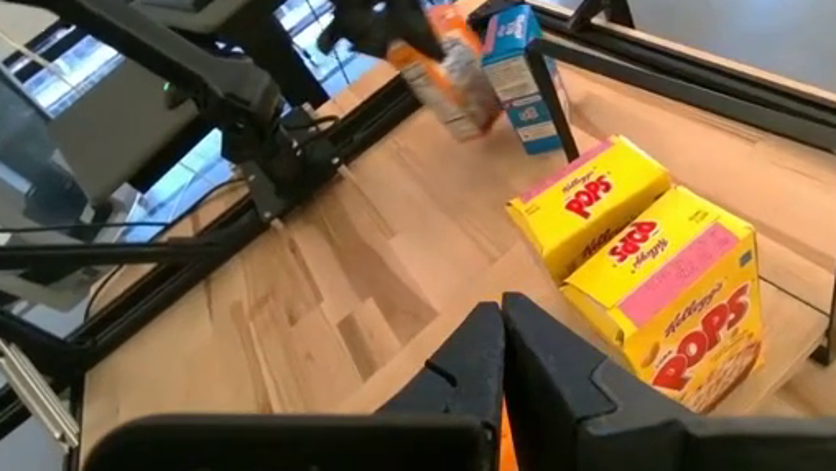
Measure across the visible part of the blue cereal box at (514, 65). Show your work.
Real size ≈ 13.8 cm
Edge pixels: (506, 11), (529, 152)
Size in the image = √((529 − 506)² + (152 − 11)²) = 143 px
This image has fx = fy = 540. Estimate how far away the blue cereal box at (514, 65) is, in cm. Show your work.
Distance from the camera = focal length × real size ÷ size in the image = 540 × 13.8 ÷ 143 = 52.1 cm
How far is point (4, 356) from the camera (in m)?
0.61
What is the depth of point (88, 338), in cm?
68.1
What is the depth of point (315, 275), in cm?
59.1
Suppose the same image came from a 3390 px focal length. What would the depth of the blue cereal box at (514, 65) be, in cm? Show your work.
Distance from the camera = focal length × real size ÷ size in the image = 3390 × 13.8 ÷ 143 = 327.1 cm
